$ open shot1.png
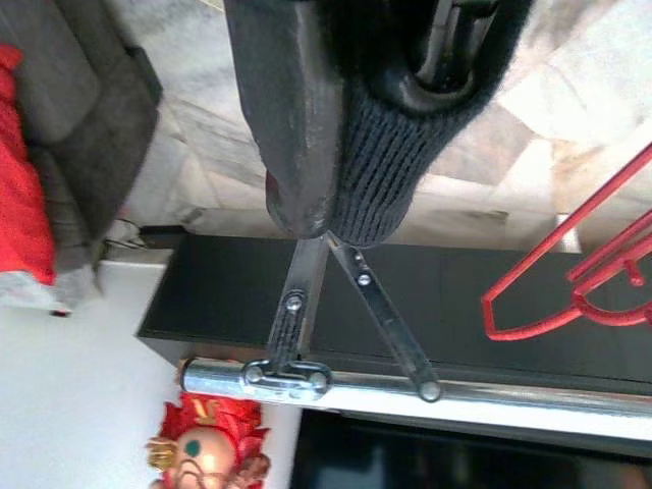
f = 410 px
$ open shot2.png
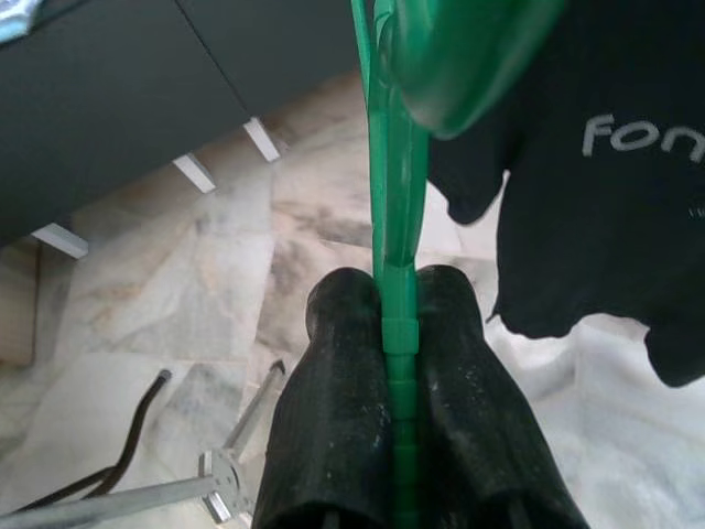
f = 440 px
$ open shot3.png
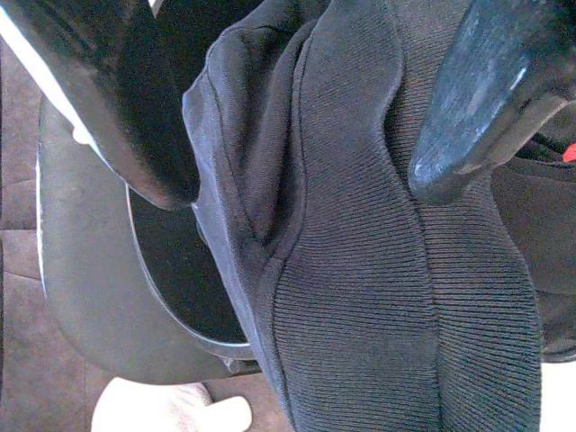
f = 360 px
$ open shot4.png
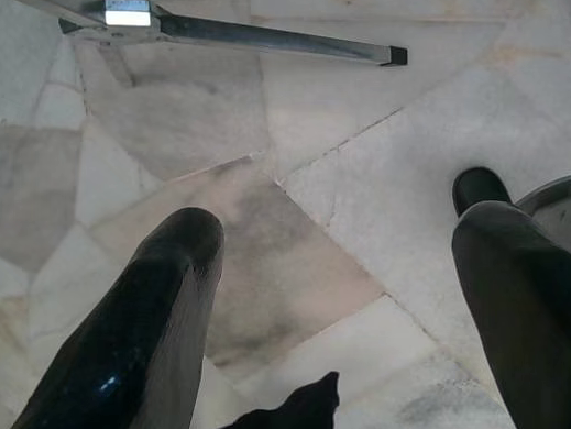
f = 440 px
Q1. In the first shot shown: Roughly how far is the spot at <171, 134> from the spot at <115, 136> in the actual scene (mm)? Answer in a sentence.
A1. As the crow flies, the spot at <171, 134> to the spot at <115, 136> is 323 mm.

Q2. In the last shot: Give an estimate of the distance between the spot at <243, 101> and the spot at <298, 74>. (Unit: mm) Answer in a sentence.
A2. From the spot at <243, 101> to the spot at <298, 74> it is 90 mm.

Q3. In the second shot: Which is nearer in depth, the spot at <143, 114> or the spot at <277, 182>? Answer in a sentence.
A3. Measured from the camera, the closer of the spot at <143, 114> and the spot at <277, 182> is the spot at <143, 114>.

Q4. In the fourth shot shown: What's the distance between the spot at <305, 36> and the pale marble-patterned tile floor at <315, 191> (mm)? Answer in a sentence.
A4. From the spot at <305, 36> to the pale marble-patterned tile floor at <315, 191> it is 232 mm.

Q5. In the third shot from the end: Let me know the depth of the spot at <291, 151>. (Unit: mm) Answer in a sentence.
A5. The range from the camera to the spot at <291, 151> is 1145 mm.

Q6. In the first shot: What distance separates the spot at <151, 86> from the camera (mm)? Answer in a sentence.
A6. From the lens, the spot at <151, 86> is about 955 mm away.

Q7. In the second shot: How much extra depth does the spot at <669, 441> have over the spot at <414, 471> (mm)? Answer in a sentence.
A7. The extra depth of the spot at <669, 441> over the spot at <414, 471> is 629 mm.

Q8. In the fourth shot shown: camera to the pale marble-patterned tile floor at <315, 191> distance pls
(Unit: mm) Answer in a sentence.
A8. The distance from the camera to the pale marble-patterned tile floor at <315, 191> is 644 mm.

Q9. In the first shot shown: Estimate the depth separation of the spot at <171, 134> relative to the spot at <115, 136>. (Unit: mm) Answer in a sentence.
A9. The front-to-back separation from the spot at <115, 136> back to the spot at <171, 134> is 311 mm.

